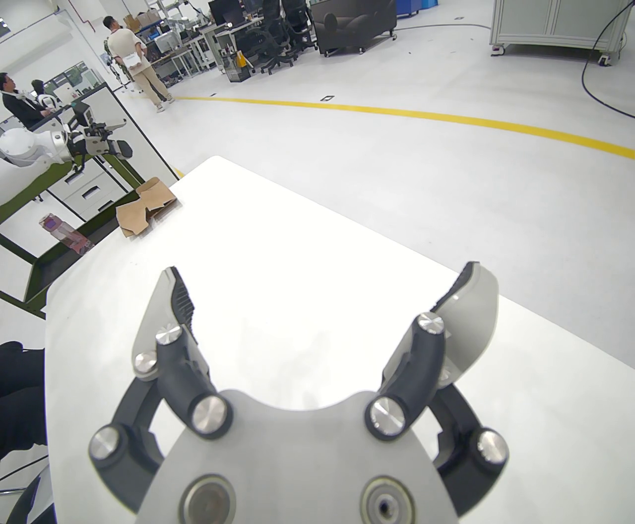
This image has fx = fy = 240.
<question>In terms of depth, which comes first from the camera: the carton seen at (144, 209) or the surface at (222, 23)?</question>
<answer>carton seen at (144, 209)</answer>
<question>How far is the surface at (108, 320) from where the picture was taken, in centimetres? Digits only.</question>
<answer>42.2</answer>
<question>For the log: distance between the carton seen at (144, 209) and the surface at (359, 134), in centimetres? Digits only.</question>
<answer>160.2</answer>
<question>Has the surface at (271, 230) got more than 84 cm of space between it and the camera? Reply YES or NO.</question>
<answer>NO.</answer>
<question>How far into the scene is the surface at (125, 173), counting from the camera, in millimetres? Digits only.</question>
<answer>795</answer>
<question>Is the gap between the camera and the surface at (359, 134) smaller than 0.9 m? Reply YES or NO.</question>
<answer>NO.</answer>
